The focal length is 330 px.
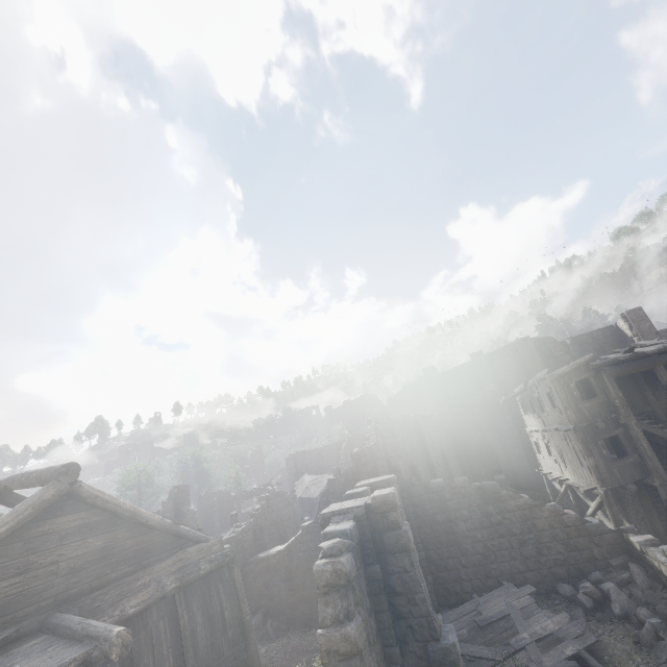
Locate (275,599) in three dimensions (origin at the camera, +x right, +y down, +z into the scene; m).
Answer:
(-3.03, 13.94, 17.45)

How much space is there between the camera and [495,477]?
110 feet

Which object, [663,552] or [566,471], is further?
[566,471]

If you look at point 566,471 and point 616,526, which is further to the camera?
point 566,471

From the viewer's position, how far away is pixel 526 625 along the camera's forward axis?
11.7 m

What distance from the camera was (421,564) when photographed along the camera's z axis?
15859 mm

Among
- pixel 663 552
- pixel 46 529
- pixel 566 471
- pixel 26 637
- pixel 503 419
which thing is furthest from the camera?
pixel 503 419

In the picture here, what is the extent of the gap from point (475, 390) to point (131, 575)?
102ft

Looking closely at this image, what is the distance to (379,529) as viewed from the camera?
29.0 ft

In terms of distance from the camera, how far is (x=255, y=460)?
203 ft

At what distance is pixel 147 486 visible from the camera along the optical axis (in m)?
43.4

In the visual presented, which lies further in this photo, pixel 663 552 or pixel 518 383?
pixel 518 383

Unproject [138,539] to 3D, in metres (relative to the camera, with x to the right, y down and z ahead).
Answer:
(-5.06, 5.33, 8.64)

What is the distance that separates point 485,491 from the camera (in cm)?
1612

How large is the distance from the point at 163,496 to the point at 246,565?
4455cm

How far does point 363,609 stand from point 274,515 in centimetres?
1737

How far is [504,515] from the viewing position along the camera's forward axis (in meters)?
15.7

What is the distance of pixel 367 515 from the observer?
8938 mm

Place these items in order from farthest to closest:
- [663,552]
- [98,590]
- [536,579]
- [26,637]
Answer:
[536,579]
[663,552]
[98,590]
[26,637]

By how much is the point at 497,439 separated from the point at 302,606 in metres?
22.6

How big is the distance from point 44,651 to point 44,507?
253cm

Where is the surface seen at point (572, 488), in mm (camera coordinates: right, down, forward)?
(13817, 8940, 19266)

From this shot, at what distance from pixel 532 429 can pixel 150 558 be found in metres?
23.6
